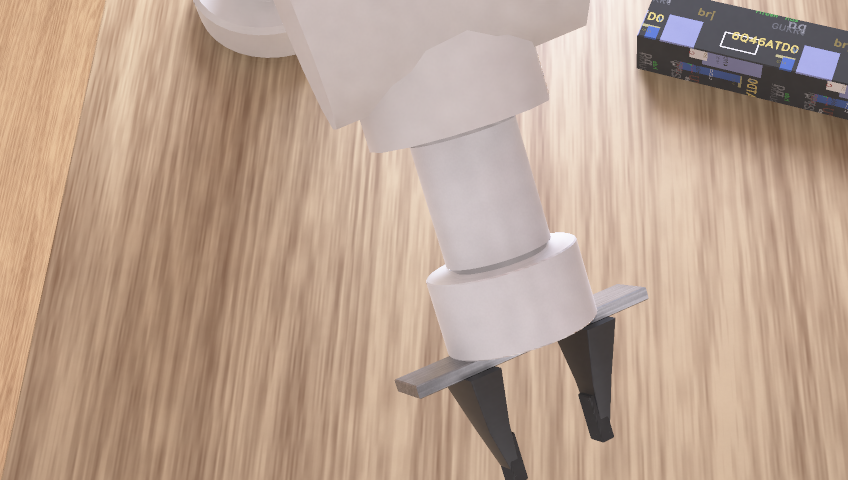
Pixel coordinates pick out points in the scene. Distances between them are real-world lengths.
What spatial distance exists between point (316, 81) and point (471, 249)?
9.5 centimetres

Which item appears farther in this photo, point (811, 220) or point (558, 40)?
point (558, 40)

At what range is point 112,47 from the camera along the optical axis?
1.039m

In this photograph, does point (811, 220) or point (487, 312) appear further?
point (811, 220)

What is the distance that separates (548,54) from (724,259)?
8.31 inches

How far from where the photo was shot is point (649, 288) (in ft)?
2.860

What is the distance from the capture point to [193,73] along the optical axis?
101.5 cm

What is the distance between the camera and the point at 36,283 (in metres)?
2.006

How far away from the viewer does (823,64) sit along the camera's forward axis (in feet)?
2.940

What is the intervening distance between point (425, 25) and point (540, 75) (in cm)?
6.1

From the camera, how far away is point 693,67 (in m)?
0.935

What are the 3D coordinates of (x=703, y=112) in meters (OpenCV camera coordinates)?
(0.197, -0.090, 0.936)

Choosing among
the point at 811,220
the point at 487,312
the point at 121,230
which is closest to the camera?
the point at 487,312

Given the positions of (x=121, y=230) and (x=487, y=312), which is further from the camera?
(x=121, y=230)

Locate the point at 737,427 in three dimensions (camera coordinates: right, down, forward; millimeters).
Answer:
(193, 115, 816)

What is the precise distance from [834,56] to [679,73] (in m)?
0.107

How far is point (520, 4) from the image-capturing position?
0.523 m

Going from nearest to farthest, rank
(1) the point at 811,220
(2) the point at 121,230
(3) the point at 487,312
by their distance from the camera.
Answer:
(3) the point at 487,312 → (1) the point at 811,220 → (2) the point at 121,230

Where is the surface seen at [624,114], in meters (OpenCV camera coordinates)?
(0.143, -0.089, 0.944)

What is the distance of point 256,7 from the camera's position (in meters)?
0.993

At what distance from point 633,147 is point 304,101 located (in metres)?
0.246

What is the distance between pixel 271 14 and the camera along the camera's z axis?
3.242 ft

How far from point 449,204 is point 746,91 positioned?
447mm
